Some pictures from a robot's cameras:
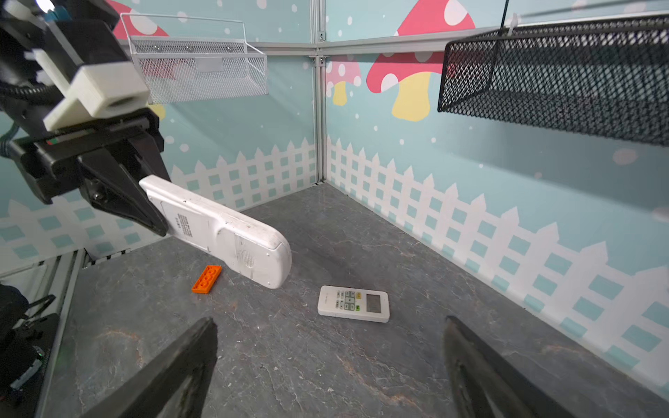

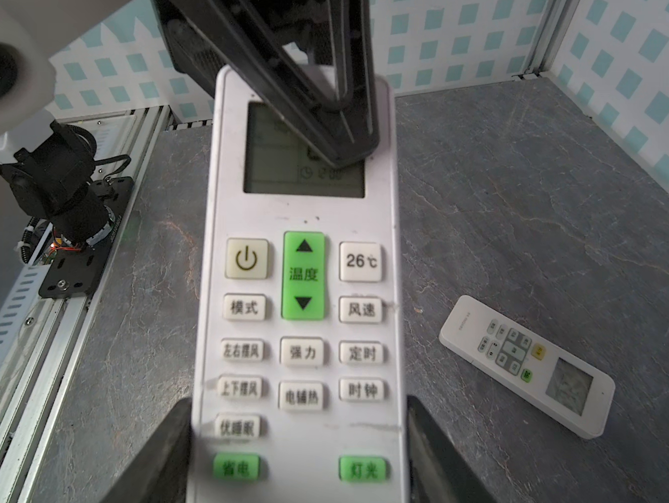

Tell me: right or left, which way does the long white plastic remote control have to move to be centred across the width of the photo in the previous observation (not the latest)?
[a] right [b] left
a
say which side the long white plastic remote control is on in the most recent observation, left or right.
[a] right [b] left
a
